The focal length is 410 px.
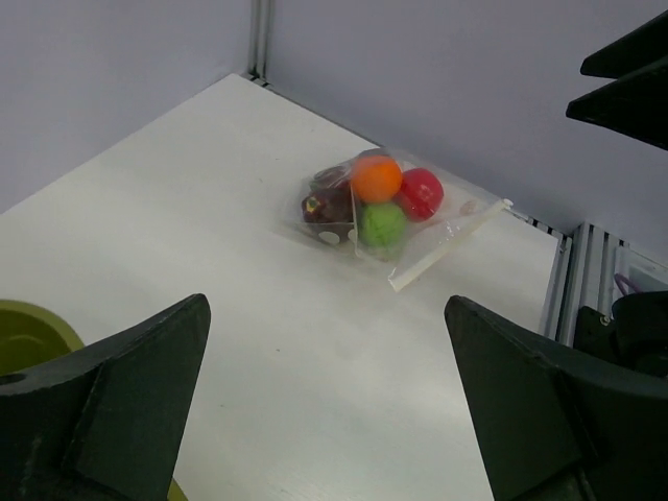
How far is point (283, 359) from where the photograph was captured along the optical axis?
48.6cm

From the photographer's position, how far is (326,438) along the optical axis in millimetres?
443

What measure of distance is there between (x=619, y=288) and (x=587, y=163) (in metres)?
0.219

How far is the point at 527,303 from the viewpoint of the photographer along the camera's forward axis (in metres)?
0.618

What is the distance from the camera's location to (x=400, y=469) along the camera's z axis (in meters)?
0.440

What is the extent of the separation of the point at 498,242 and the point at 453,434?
342 millimetres

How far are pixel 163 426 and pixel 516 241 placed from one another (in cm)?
69.1

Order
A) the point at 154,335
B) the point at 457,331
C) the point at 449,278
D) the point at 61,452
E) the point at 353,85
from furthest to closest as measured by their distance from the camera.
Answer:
the point at 353,85
the point at 449,278
the point at 457,331
the point at 154,335
the point at 61,452

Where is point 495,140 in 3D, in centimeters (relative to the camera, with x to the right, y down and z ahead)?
(29.2, -20.8, 74.0)

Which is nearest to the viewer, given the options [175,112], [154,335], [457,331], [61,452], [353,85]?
[61,452]

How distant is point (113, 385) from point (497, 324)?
0.097m

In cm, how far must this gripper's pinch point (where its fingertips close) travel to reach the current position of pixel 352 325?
39.2

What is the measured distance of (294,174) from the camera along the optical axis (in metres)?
0.681

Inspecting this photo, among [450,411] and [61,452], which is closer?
[61,452]

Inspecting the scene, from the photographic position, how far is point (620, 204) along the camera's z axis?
710 mm

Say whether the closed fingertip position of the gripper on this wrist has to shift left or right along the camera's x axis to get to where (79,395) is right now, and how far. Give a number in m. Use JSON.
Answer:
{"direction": "left", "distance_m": 0.045}

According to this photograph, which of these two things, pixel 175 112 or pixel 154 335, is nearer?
pixel 154 335

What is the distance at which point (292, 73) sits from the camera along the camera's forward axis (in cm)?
84.8

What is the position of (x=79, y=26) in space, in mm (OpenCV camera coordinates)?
(-317, -282, 499)

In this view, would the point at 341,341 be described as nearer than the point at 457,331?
No

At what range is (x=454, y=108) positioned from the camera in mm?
736

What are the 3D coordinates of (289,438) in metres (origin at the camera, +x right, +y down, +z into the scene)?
(-0.049, 0.198, 0.435)

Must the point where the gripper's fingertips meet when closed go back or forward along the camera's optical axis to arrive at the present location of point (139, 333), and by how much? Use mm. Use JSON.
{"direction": "back", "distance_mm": 45}

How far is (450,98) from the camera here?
728mm

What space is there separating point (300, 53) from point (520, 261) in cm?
57.6

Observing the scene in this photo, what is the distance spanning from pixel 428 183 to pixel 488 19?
278 mm

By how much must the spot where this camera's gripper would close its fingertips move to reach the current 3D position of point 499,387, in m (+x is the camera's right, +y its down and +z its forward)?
(0.045, 0.016, -0.043)
